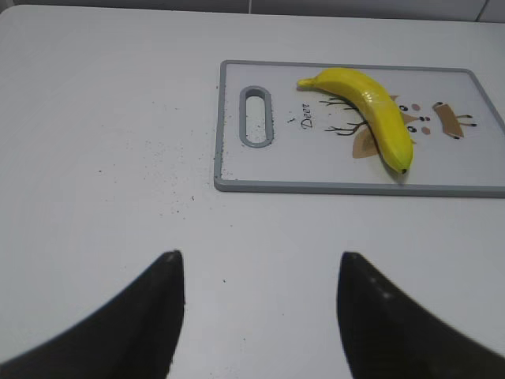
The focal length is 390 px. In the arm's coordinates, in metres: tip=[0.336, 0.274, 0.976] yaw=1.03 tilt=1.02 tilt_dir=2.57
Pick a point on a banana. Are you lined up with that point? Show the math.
Banana: pixel (348, 83)
Where the gripper would land if lowered straight down: below the image
Error right in the image ≈ 0.123 m
Error up in the image ≈ 0.345 m
Image right, in the arm's axes = (cos(yaw), sin(yaw)) = (cos(1.03), sin(1.03)) = (0.515, 0.857)
Image up, in the arm's axes = (-sin(yaw), cos(yaw)) = (-0.857, 0.515)
Move = error right × image right + error up × image up = 0.123 × (0.515, 0.857) + 0.345 × (-0.857, 0.515) = (-0.232, 0.283) m
Target = tip + move = (0.336, 0.274) + (-0.232, 0.283) = (0.104, 0.557) m
Length of the move = √((-0.232)² + 0.283²) = 0.366 m
Lined up (within 0.02 m)? 0.366 ≥ 0.02, so no
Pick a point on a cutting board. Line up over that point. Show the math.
Cutting board: pixel (308, 142)
Where the gripper would land if lowered straight down: below the image
Error right in the image ≈ 0.071 m
Error up in the image ≈ 0.267 m
Image right, in the arm's axes = (cos(yaw), sin(yaw)) = (cos(1.03), sin(1.03)) = (0.515, 0.857)
Image up, in the arm's axes = (-sin(yaw), cos(yaw)) = (-0.857, 0.515)
Move = error right × image right + error up × image up = 0.071 × (0.515, 0.857) + 0.267 × (-0.857, 0.515) = (-0.192, 0.198) m
Target = tip + move = (0.336, 0.274) + (-0.192, 0.198) = (0.144, 0.472) m
Length of the move = √((-0.192)² + 0.198²) = 0.276 m
Lined up already (within 0.02 m)? 0.276 ≥ 0.02, so no
